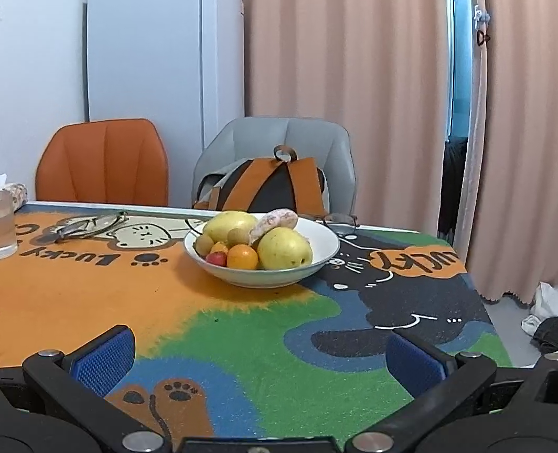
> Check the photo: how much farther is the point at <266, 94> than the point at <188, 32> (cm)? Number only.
48
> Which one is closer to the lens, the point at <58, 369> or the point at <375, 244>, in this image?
point at <58, 369>
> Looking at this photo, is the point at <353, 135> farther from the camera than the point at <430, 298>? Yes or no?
Yes
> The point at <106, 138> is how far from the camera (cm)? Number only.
128
